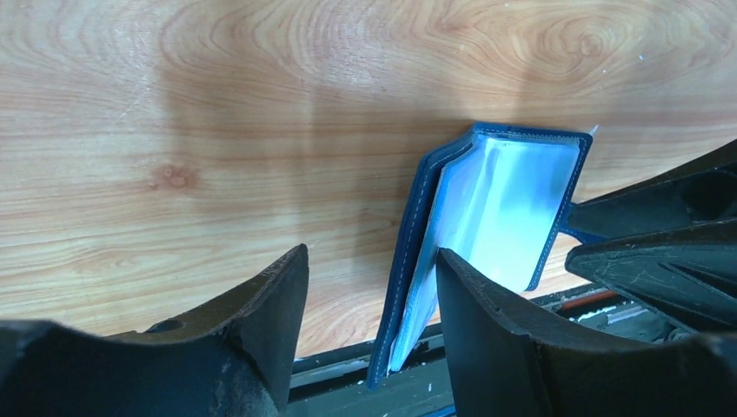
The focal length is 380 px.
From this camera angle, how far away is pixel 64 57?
11.7 cm

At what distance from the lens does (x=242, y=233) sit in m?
0.17

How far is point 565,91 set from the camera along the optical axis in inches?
7.58

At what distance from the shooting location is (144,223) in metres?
0.15

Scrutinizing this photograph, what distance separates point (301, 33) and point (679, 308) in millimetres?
193

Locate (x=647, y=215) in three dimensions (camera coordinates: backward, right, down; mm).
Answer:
(-180, 132, 2)

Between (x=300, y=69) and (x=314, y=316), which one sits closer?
(x=300, y=69)

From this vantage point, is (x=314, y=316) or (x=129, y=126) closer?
(x=129, y=126)

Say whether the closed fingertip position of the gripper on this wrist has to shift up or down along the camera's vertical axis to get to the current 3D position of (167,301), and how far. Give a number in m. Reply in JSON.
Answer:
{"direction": "down", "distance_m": 0.022}

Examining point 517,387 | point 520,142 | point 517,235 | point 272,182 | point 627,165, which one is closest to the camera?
point 517,387

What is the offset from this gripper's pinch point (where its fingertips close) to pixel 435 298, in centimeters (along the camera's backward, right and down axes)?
(-2.4, 2.9, 2.2)

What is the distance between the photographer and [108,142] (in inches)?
5.18

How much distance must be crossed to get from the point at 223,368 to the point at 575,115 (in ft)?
0.68

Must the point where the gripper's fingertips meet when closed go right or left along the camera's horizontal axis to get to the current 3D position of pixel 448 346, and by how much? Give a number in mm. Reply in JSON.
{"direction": "right", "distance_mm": 26}

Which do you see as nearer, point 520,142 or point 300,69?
point 300,69

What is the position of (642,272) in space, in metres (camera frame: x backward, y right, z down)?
(-0.157, 0.113, 0.025)

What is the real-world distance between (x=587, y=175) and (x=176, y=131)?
0.727ft

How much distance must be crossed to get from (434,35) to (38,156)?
0.15 meters

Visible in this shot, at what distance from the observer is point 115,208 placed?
0.14 meters

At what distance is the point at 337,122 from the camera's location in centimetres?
15.8

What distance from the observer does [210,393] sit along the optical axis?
0.06m

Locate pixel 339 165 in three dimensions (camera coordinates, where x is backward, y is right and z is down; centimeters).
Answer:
(-16.7, -1.6, -2.1)

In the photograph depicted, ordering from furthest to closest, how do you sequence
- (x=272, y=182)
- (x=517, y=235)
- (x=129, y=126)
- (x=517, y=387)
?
(x=517, y=235) → (x=272, y=182) → (x=129, y=126) → (x=517, y=387)

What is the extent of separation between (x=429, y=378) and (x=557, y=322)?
0.692 feet

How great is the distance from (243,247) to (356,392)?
0.14m

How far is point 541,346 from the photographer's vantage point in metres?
0.06

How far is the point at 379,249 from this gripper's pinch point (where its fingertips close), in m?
0.05
